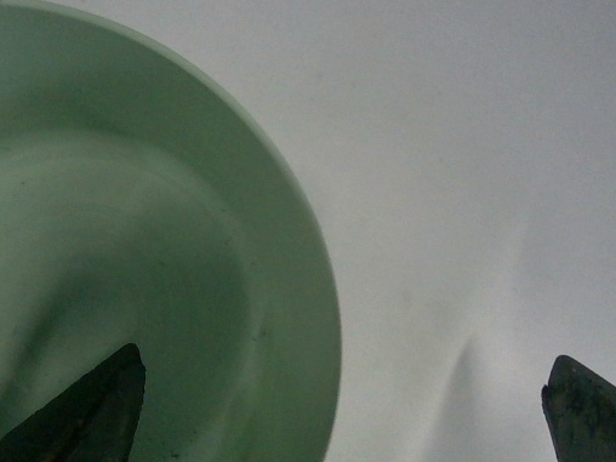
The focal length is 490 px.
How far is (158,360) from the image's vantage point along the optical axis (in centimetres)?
12.4

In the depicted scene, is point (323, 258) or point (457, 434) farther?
point (457, 434)

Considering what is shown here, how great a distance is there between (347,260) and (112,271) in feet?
0.200

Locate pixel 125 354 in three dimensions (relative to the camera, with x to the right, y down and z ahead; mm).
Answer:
(-35, 24, 92)

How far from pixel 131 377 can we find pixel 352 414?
66 millimetres

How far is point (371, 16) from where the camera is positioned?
0.443 feet

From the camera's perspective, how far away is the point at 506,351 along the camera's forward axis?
13.6 cm

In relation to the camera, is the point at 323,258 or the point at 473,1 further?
the point at 473,1

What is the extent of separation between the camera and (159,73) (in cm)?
8.9

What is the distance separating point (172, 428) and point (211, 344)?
2.4 cm

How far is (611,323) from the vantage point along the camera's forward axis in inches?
5.50

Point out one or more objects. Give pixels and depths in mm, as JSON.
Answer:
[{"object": "white table", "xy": [488, 135], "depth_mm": 139}]

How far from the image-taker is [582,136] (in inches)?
5.59

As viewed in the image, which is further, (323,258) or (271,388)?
(271,388)

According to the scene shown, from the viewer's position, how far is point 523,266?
138 millimetres

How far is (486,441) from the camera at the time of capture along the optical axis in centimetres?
13.5

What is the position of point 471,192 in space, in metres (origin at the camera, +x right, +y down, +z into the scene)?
(0.045, -0.011, 0.137)
